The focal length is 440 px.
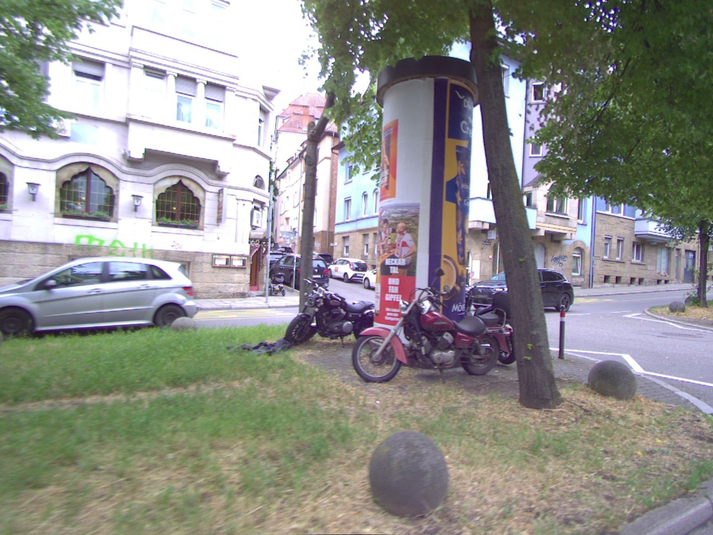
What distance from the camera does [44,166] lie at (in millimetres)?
14495

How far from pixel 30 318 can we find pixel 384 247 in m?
6.99

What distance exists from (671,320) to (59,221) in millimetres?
20683

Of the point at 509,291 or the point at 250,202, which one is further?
the point at 250,202

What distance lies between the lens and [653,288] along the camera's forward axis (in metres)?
29.8

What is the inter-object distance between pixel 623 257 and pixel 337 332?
33.1 metres

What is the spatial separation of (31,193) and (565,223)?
90.2 ft

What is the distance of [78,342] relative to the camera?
6.11 m

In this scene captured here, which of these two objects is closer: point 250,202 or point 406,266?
point 406,266

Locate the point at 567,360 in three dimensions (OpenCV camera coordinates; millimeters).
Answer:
(3345, 1419, 7004)

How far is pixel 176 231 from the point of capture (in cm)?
1671

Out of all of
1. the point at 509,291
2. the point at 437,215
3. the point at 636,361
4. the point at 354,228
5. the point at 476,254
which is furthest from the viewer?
the point at 354,228

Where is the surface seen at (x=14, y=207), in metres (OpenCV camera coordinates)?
(-11.09, -1.86, 14.12)

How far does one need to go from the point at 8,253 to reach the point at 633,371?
17131mm

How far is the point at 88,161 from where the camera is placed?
15208 millimetres

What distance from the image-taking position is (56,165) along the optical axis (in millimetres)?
14747

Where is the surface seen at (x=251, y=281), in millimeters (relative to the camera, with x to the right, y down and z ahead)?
(-4669, 624, 19350)

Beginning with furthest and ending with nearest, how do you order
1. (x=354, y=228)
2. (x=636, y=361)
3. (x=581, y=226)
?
(x=354, y=228)
(x=581, y=226)
(x=636, y=361)

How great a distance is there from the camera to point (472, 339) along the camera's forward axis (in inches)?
218

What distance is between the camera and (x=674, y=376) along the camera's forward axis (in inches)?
249

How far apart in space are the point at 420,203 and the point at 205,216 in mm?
13140

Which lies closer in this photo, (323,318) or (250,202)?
(323,318)

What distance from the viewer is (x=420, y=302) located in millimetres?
5337
